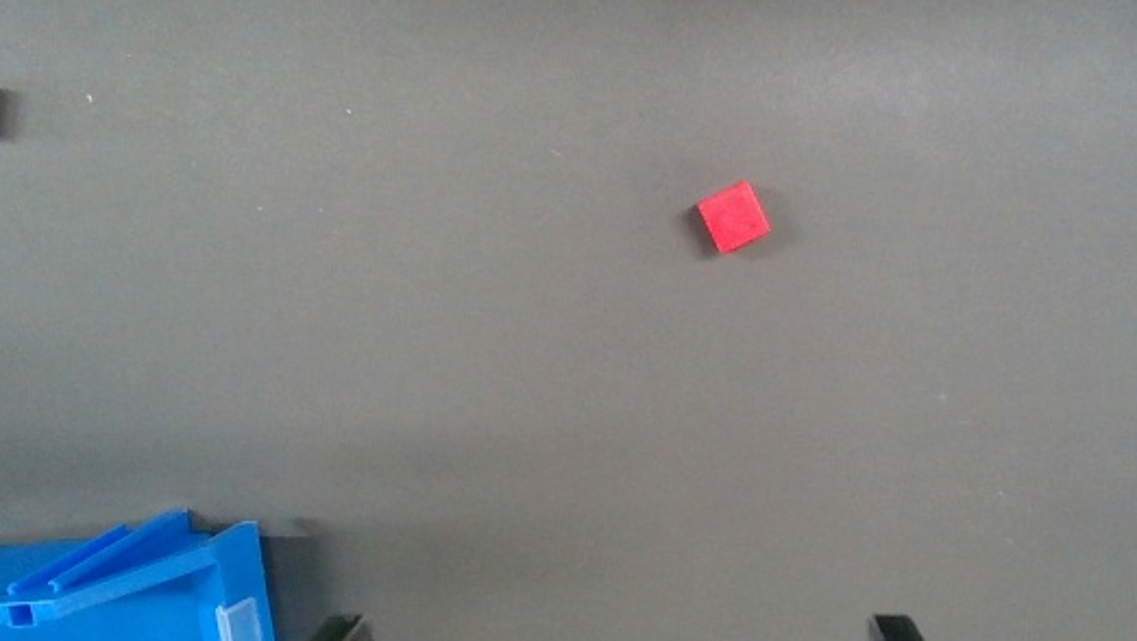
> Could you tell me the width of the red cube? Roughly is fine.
about 4cm
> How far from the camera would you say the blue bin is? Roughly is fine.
about 63cm
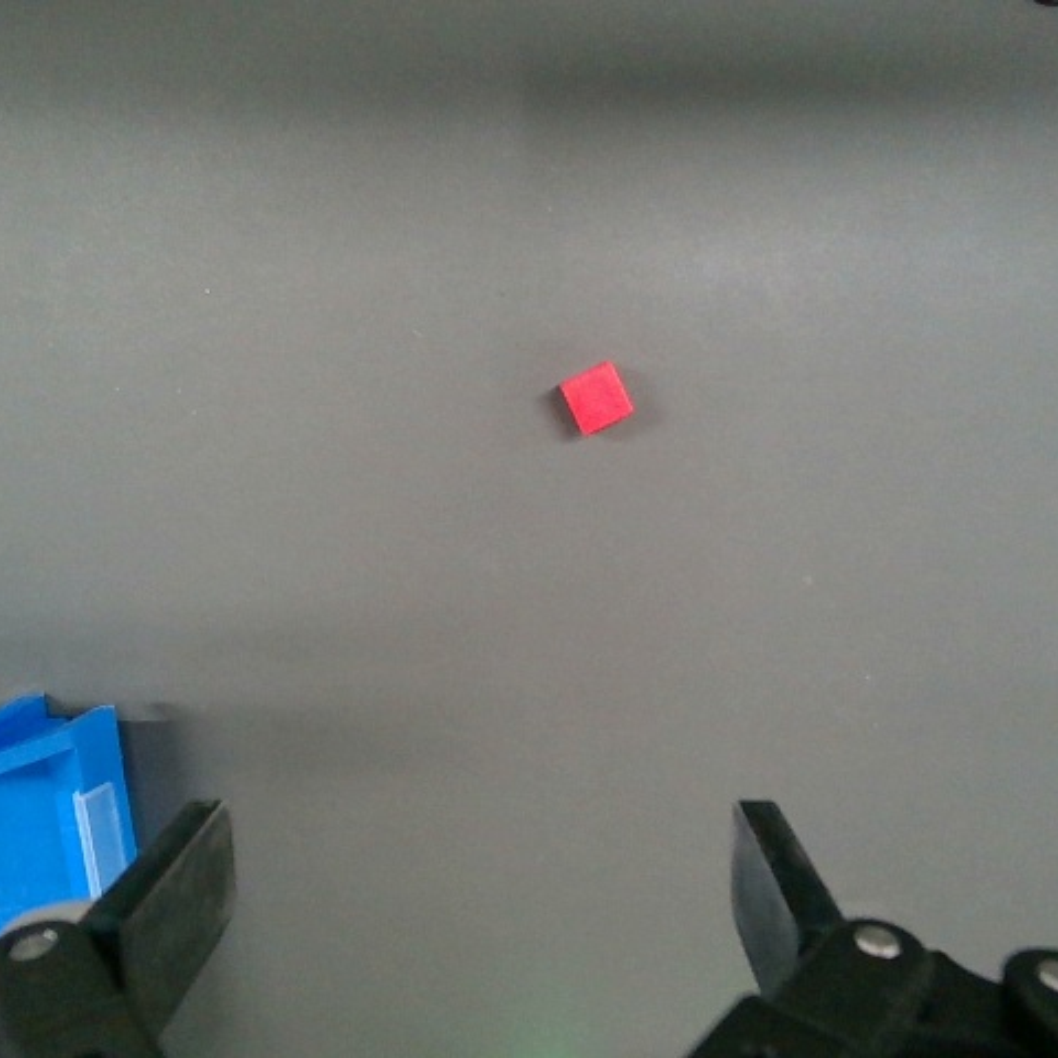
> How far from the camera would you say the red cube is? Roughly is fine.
about 54cm
